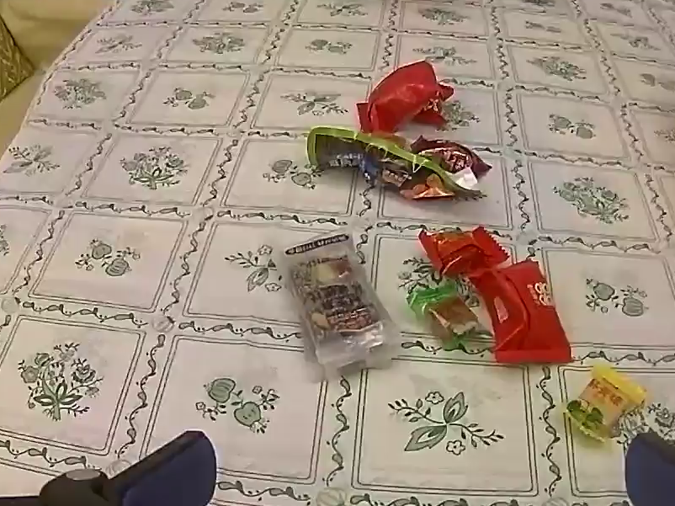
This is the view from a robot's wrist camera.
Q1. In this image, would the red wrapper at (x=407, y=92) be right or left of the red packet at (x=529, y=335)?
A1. left

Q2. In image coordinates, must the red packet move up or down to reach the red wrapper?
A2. up

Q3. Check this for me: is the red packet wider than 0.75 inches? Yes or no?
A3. yes

